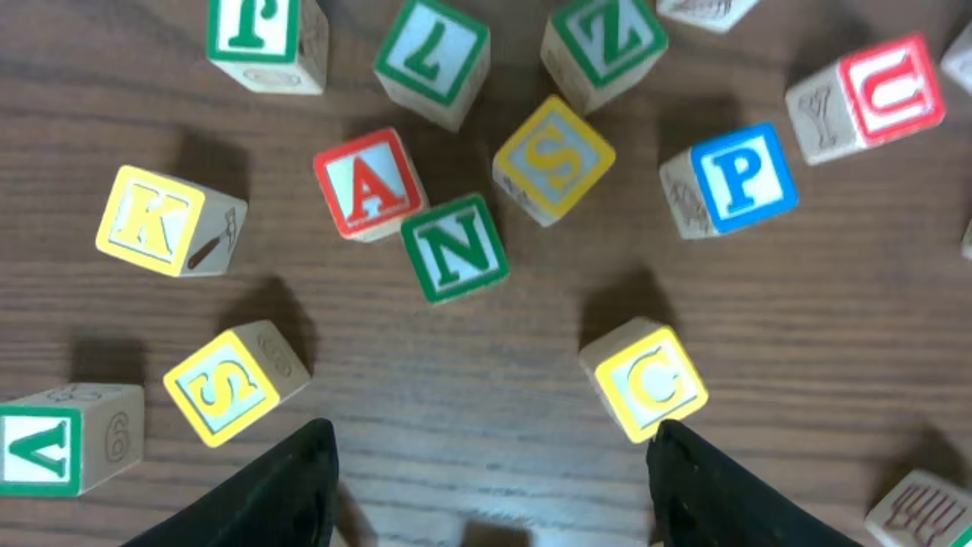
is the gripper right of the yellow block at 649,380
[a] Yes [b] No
b

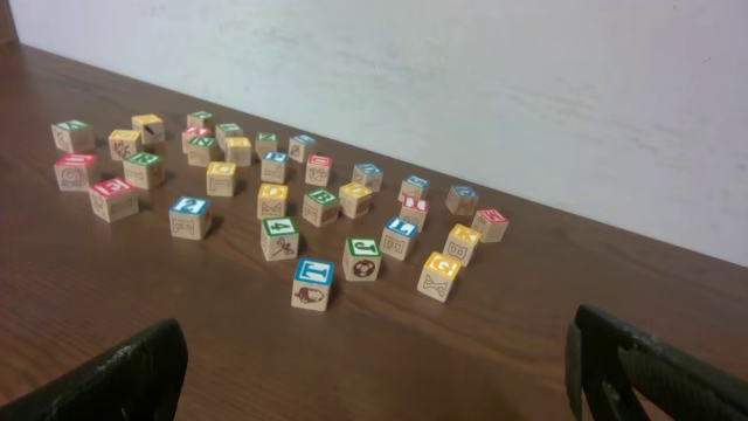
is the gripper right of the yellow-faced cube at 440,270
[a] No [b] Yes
a

